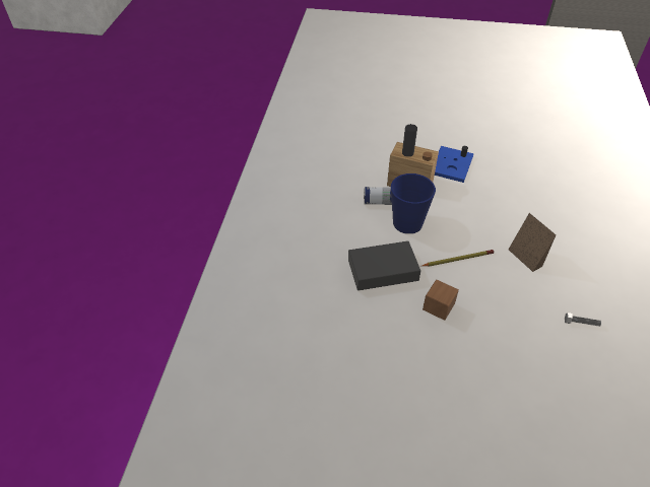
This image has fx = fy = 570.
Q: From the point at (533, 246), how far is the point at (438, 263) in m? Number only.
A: 0.162
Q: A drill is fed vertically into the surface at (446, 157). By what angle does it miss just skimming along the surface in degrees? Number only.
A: 90
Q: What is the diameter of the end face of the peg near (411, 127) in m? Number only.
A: 0.023
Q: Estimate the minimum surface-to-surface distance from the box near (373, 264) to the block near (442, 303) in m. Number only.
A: 0.033
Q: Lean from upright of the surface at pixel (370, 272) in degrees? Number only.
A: 89
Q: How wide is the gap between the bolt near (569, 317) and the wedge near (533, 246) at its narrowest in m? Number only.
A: 0.097
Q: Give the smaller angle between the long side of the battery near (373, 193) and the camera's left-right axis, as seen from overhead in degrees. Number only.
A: 2
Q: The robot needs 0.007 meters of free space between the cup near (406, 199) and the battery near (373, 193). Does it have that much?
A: yep
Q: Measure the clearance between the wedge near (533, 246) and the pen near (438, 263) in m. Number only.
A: 0.029
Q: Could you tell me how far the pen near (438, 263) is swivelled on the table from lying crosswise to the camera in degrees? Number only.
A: 14
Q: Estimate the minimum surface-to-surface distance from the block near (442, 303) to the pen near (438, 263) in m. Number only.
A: 0.057
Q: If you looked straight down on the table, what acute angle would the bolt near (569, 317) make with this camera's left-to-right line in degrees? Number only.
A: 12
